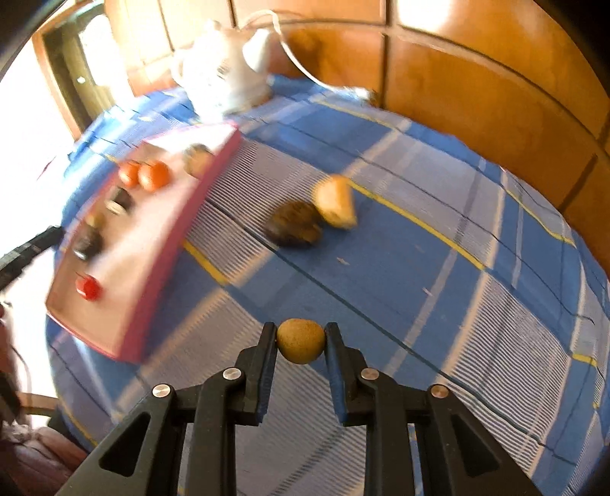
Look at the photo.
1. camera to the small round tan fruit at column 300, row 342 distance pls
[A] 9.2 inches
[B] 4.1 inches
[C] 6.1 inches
B
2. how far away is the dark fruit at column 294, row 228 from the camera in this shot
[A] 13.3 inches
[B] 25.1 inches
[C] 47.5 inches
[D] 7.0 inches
D
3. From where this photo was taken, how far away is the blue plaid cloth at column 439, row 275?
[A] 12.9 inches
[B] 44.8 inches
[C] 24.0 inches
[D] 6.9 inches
D
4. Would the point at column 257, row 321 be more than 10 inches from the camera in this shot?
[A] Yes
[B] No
B
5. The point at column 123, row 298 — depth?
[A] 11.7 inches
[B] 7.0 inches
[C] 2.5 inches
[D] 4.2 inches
B
